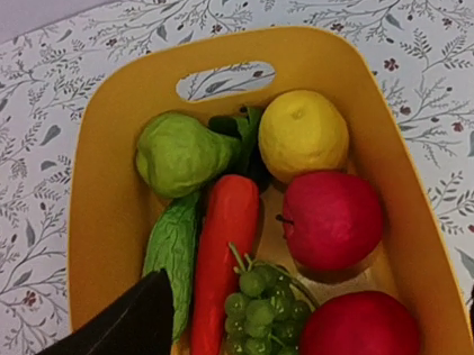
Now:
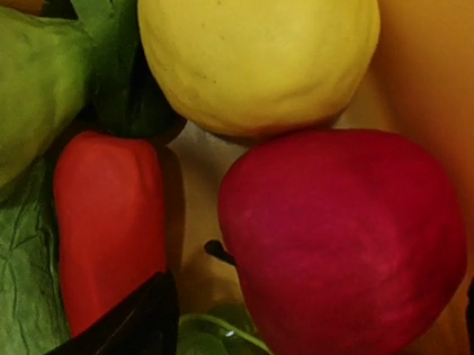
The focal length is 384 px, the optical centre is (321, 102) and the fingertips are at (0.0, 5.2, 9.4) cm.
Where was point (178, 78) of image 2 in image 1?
[275, 148]
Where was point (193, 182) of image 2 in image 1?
[268, 210]
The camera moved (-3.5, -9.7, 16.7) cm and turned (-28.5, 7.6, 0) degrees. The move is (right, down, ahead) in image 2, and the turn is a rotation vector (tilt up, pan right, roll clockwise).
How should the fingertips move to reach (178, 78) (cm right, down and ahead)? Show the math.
Same point in image 1: (275, 148)
Lens distortion: small
Corrected for the turn = (275, 148) rotated by (28.5, -7.6, 0) degrees = (216, -52)
Shift in y = -52 - 78 = -130 px
Pixels from centre = -52 - 102 = -154 px
Depth = (focal length * move down - pixels from centre * move ahead) / shift = (384 * (-9.7) - (-154) * 16.7) / (-130) = (-3724.8 - (-2571.8)) / (-130) = -1153 / (-130) = 8.9 cm
Right of the camera: about -3.5 cm
Down from the camera: about -0.6 cm
From the fingertips = (right, down, depth) - fingertips = (-3.5, -0.6, 8.9) - (0.0, 5.2, 9.4) = (-3.5, -5.8, -0.5) cm
Would the fingertips close on that exact spot? no
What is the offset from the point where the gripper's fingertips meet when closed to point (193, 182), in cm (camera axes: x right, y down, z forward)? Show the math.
Same point in image 1: (268, 210)
Lens distortion: small
Corrected for the turn = (268, 210) rotated by (28.5, -7.6, 0) degrees = (215, 15)
Shift in y = 15 - 182 = -167 px
Pixels from centre = 15 - 102 = -87 px
Depth = (focal length * move down - pixels from centre * move ahead) / shift = (384 * (-9.7) - (-87) * 16.7) / (-167) = (-3724.8 - (-1452.9)) / (-167) = -2271.9 / (-167) = 13.6 cm
Right of the camera: about -4.8 cm
Down from the camera: about 3.0 cm
From the fingertips = (right, down, depth) - fingertips = (-4.8, 3.0, 13.6) - (0.0, 5.2, 9.4) = (-4.8, -2.2, 4.2) cm
Would the fingertips close on that exact spot? no
